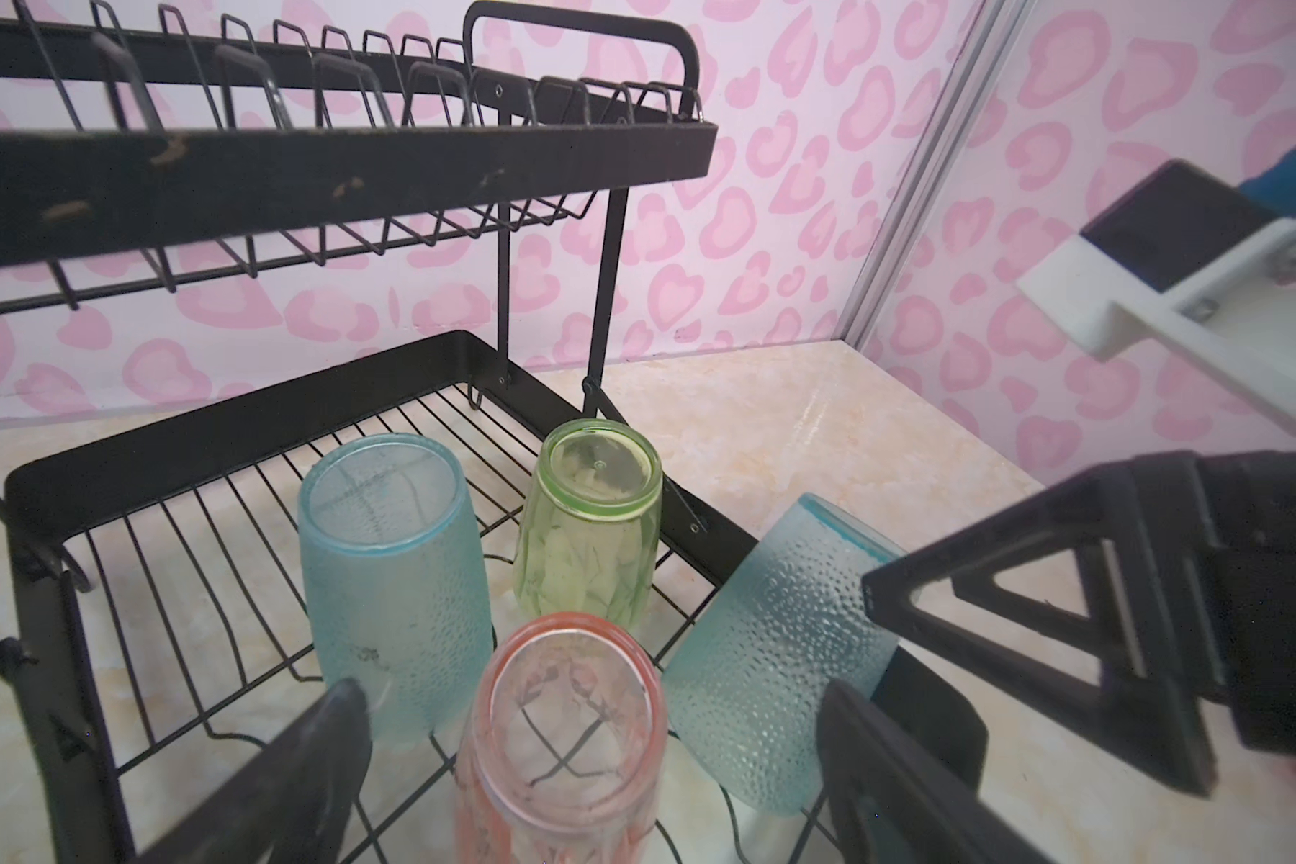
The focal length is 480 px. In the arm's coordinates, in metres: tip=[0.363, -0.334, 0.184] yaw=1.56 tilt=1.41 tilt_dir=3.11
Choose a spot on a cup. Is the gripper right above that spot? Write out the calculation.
Cup: at (396, 586)
Going straight down, the gripper lands at: (556, 825)
Offset right in the image ≈ -0.060 m
Offset up in the image ≈ 0.057 m
Image right, in the arm's axes = (cos(yaw), sin(yaw)) = (cos(1.56), sin(1.56)) = (0.011, 1.000)
Image up, in the arm's axes = (-sin(yaw), cos(yaw)) = (-1.000, 0.011)
Move = offset right × image right + offset up × image up = -0.060 × (0.011, 1.000) + 0.057 × (-1.000, 0.011) = (-0.058, -0.059) m
Target = tip + move = (0.363, -0.334) + (-0.058, -0.059) = (0.305, -0.393) m
Length of the move = √((-0.058)² + (-0.059)²) = 0.083 m
Lined up (within 0.02 m)? 0.083 ≥ 0.02, so no
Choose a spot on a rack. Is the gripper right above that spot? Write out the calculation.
Rack: at (155, 514)
Going straight down, the gripper lands at: (556, 825)
Offset right in the image ≈ -0.252 m
Offset up in the image ≈ 0.169 m
Image right, in the arm's axes = (cos(yaw), sin(yaw)) = (cos(1.56), sin(1.56)) = (0.011, 1.000)
Image up, in the arm's axes = (-sin(yaw), cos(yaw)) = (-1.000, 0.011)
Move = offset right × image right + offset up × image up = -0.252 × (0.011, 1.000) + 0.169 × (-1.000, 0.011) = (-0.172, -0.250) m
Target = tip + move = (0.363, -0.334) + (-0.172, -0.250) = (0.191, -0.584) m
Length of the move = √((-0.172)² + (-0.250)²) = 0.303 m
Lined up (within 0.02 m)? 0.303 ≥ 0.02, so no
